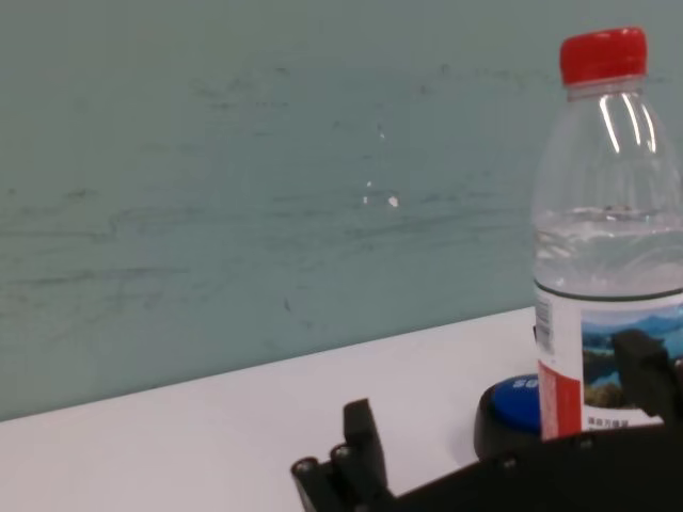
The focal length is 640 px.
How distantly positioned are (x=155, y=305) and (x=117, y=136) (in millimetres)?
133

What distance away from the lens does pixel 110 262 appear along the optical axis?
0.495 metres

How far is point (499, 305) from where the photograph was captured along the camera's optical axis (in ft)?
2.053

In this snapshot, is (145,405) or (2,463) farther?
(145,405)

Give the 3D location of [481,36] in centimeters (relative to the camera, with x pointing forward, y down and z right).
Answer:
(55.9, -20.0, 11.4)

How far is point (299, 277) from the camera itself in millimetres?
549

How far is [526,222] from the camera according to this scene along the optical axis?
2.022ft

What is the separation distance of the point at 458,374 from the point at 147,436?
0.231 meters

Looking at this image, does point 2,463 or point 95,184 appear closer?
point 2,463

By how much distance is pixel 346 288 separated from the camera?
56.6 cm

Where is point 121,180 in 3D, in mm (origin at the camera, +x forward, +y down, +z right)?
(484, -65, -171)

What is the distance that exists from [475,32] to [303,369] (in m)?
0.323

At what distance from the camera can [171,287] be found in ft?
1.685

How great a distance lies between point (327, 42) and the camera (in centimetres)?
51.5

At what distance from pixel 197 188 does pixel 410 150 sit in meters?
0.185

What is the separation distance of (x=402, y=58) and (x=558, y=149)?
309 millimetres

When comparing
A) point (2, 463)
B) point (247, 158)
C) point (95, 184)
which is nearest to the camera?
point (2, 463)

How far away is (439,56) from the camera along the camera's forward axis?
1.803 feet

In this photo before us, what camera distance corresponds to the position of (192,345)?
529 millimetres

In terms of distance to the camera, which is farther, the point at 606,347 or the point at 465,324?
the point at 465,324

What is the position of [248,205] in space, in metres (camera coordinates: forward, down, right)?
(0.521, -0.051, -0.082)

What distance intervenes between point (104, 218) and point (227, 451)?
20.2 cm

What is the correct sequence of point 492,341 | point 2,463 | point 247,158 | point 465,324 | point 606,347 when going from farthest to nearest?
point 465,324
point 492,341
point 247,158
point 2,463
point 606,347
